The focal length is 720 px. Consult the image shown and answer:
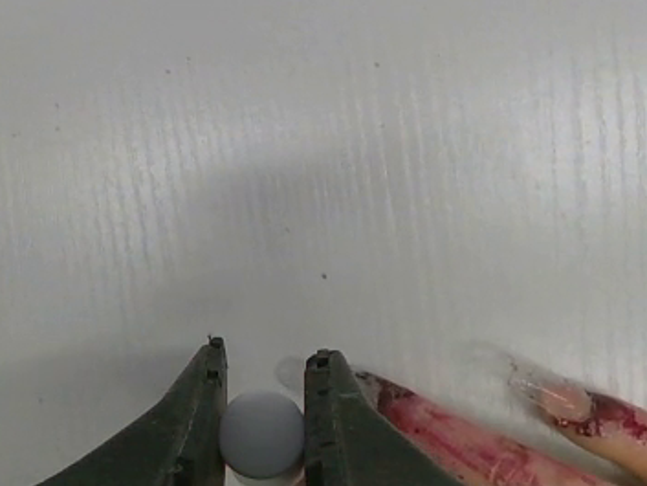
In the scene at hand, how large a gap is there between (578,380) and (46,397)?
0.468 feet

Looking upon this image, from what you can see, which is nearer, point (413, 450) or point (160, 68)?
point (413, 450)

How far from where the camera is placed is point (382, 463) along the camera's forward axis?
0.087 metres

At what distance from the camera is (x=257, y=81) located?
186mm

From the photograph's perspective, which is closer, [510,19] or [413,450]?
[413,450]

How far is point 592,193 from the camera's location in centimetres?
19.8

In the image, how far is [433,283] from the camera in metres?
0.193

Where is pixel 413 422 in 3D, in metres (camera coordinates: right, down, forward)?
(0.022, 0.045, 0.178)

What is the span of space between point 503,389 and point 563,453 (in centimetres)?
2.3

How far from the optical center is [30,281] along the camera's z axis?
0.181 metres

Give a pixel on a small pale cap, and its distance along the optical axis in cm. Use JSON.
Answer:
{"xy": [261, 431], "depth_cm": 11.5}

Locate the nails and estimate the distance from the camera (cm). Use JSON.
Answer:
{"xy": [563, 400], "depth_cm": 18.6}

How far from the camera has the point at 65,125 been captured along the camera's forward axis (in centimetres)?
18.1

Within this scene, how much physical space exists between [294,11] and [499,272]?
3.43 inches

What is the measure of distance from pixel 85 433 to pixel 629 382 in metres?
0.149

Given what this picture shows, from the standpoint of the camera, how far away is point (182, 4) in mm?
184

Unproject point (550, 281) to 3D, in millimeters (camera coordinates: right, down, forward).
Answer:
(62, 11, 197)

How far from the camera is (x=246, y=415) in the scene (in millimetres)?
117
